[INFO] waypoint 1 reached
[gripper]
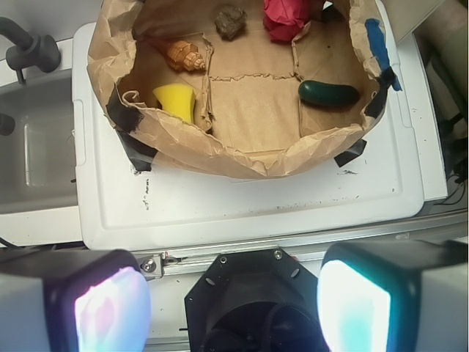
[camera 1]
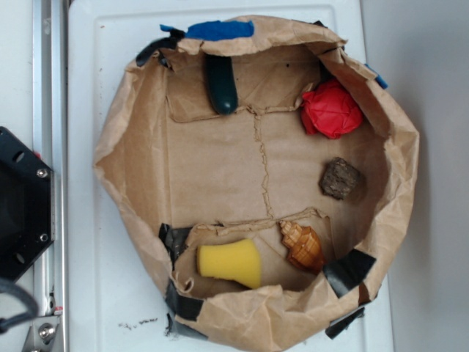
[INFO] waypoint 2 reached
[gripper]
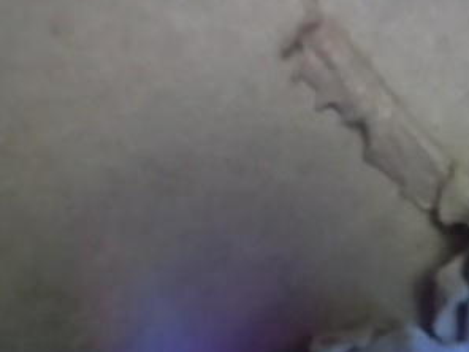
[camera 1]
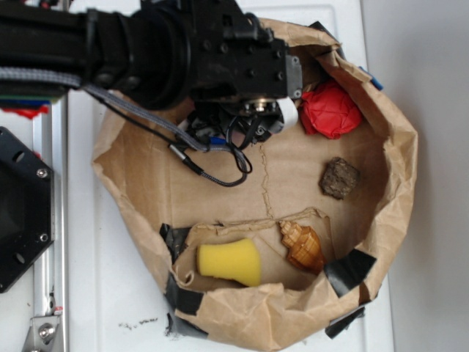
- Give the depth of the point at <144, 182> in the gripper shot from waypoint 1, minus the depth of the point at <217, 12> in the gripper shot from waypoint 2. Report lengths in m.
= 0.229
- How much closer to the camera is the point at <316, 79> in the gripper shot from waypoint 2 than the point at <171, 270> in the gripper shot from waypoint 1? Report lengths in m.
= 0.221
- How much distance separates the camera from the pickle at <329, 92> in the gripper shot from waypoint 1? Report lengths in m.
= 0.256
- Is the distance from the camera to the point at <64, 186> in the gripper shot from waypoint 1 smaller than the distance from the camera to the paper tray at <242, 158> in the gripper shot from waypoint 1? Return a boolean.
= False
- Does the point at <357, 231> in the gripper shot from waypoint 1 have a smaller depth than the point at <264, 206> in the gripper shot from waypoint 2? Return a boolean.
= False
